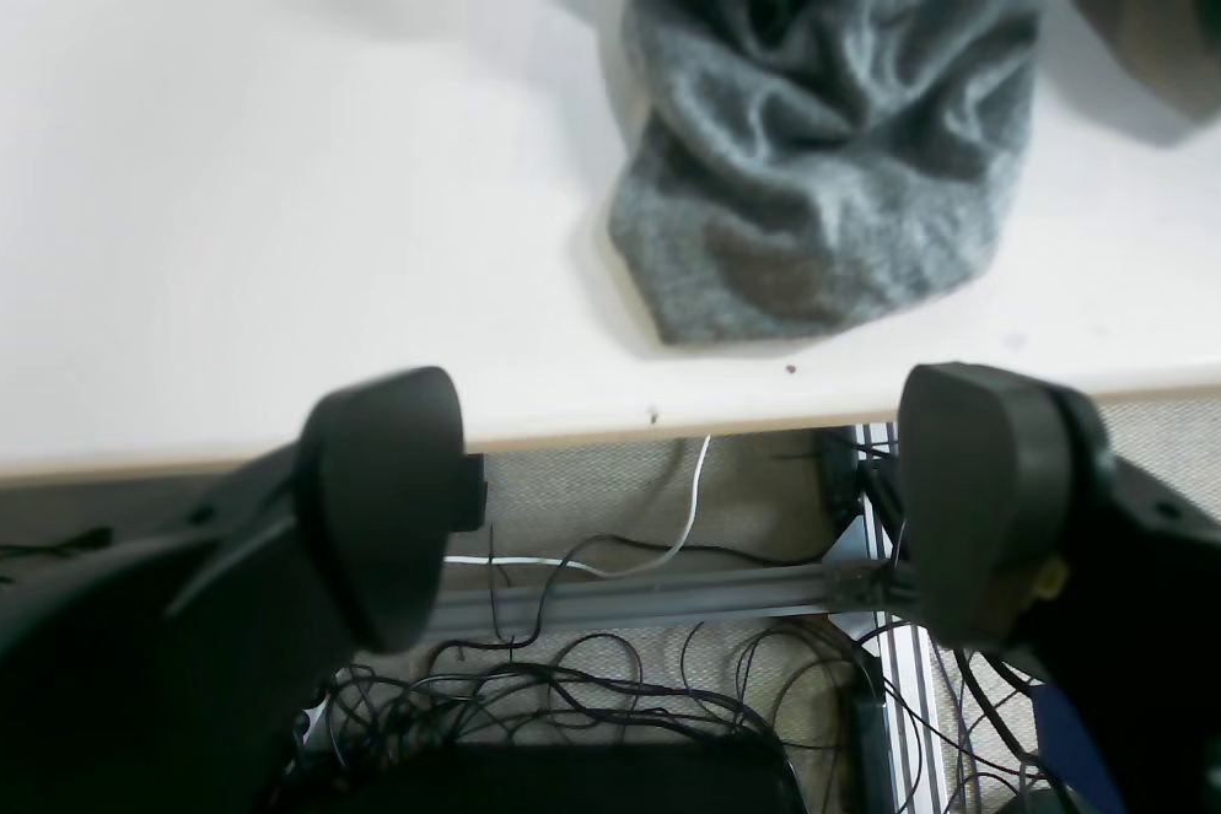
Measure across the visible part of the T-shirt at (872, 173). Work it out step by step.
Physical size ≈ 8.8 cm
Edge pixels: (623, 173), (1017, 173)
Size in the image = 1017 - 623 = 394 px
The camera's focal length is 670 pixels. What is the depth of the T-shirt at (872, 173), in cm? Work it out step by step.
Distance = focal length * physical size / size in the image = 670 * 8.8 / 394 = 15.0 cm
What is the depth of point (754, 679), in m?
0.890
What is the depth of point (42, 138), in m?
0.183
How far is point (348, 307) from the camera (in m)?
0.168
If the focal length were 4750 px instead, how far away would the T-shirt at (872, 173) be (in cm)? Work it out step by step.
Distance = focal length * physical size / size in the image = 4750 * 8.8 / 394 = 106.1 cm
